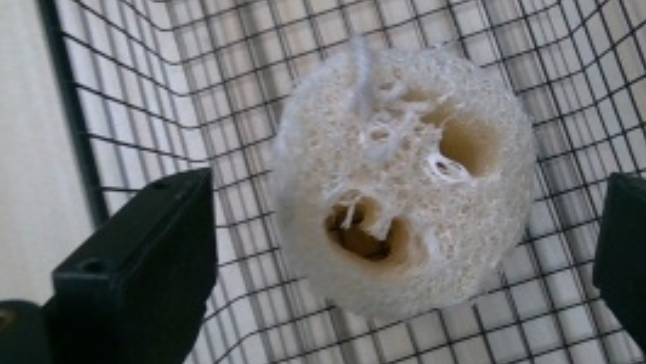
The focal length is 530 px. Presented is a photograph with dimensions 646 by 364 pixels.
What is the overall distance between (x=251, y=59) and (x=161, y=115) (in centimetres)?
4.1

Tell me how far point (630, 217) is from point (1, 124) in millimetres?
221

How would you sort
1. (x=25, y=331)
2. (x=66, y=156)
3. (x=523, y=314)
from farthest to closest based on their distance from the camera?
(x=66, y=156) → (x=523, y=314) → (x=25, y=331)

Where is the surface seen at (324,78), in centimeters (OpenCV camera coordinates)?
(0.0, -2.2, 10.9)

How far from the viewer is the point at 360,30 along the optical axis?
19.9cm

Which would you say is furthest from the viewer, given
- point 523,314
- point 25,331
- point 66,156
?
point 66,156

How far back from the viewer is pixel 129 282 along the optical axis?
67 millimetres

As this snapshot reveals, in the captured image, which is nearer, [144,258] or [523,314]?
[144,258]

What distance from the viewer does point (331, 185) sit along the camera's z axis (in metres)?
0.113

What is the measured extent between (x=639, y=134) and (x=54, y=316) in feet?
0.640

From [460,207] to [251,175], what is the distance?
10.3cm

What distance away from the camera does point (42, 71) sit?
21.2 centimetres

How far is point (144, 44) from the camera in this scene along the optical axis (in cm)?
19.6

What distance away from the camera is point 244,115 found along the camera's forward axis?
0.202 m

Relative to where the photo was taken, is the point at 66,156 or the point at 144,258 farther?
the point at 66,156

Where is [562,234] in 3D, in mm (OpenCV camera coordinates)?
(87, 19, 188)

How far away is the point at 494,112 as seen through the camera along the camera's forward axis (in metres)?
0.111

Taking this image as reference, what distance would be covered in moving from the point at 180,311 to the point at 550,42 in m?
0.167

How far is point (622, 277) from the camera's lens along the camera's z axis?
0.289 feet

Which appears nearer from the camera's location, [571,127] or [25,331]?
[25,331]

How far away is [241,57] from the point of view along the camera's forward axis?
0.667 ft

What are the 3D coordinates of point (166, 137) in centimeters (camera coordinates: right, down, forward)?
(-6.0, -1.7, 20.6)
